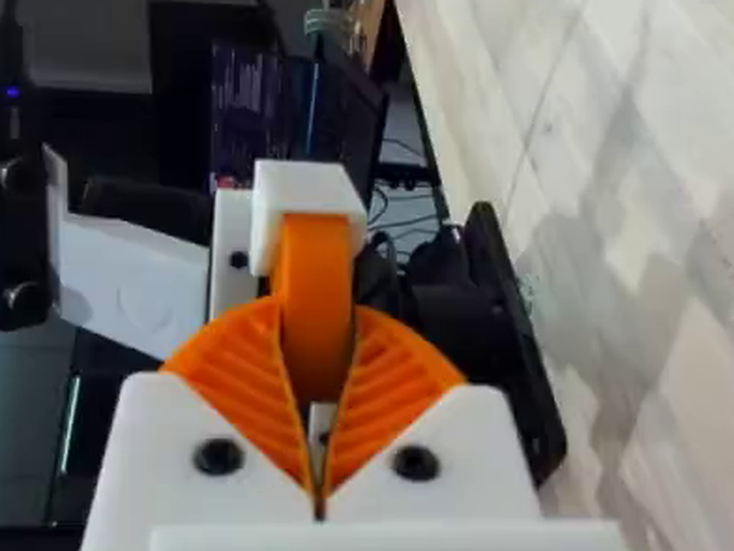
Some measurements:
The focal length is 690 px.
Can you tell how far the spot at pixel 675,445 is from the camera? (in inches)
11.8
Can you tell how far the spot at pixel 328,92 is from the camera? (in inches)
43.0
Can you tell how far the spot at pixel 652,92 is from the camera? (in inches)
12.8
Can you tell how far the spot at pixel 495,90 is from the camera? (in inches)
20.1
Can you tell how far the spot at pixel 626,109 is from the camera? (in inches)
13.6
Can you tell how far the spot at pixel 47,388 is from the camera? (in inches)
109.4
